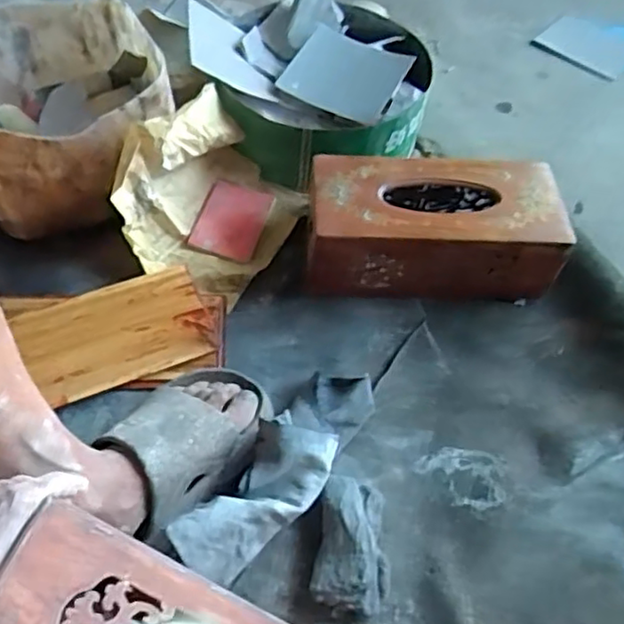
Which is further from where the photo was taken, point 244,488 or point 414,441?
point 414,441

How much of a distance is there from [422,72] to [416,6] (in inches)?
12.90

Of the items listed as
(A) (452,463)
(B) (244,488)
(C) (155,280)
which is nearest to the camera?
(B) (244,488)

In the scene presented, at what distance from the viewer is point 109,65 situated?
76.8 centimetres

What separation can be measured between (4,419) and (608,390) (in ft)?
1.806

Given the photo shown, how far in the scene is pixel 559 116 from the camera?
2.944 ft

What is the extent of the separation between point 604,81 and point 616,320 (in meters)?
0.419

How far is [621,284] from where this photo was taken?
71.6 cm

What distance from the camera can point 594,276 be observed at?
71.9 centimetres

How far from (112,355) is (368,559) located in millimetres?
311

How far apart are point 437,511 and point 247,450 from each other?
17.8cm

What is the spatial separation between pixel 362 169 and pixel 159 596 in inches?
18.58

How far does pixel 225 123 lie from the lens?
75.5 centimetres

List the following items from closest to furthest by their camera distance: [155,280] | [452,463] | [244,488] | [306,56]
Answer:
[244,488]
[452,463]
[155,280]
[306,56]

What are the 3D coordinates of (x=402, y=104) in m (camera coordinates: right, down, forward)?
(0.102, -0.236, 0.751)

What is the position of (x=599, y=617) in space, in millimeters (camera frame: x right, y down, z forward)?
(234, 248, 551)

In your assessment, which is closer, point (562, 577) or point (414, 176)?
point (562, 577)

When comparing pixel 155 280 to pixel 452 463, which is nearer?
pixel 452 463

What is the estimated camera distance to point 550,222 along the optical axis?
2.209 ft

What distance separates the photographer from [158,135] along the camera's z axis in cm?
65.4

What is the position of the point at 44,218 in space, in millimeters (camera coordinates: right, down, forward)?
(-285, -100, 690)

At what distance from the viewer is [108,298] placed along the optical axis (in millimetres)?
682

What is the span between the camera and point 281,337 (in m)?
0.691
